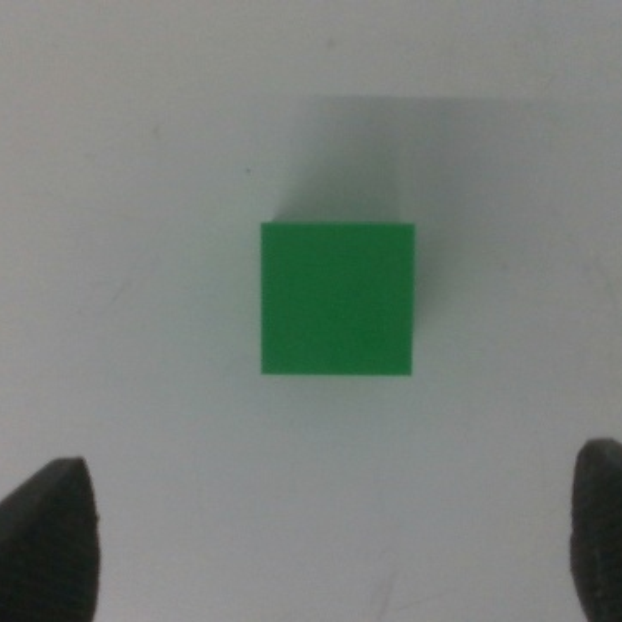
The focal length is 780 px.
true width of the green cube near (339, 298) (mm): 48
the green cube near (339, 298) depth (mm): 244
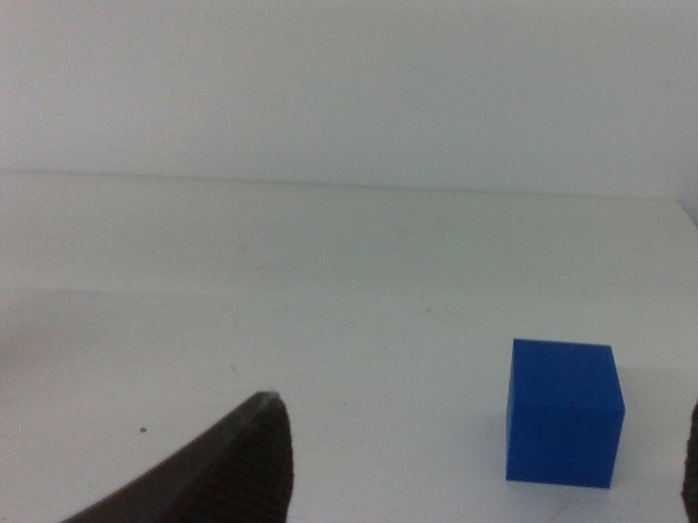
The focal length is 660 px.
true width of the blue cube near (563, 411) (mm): 50
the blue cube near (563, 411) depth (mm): 288
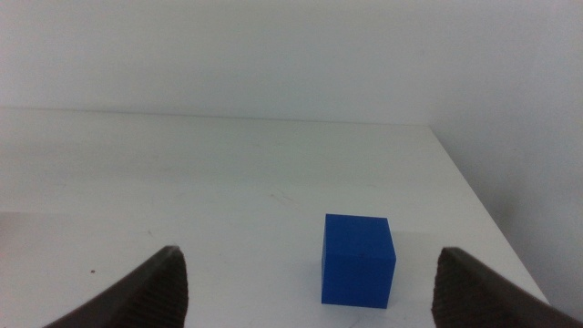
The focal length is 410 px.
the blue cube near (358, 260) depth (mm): 286
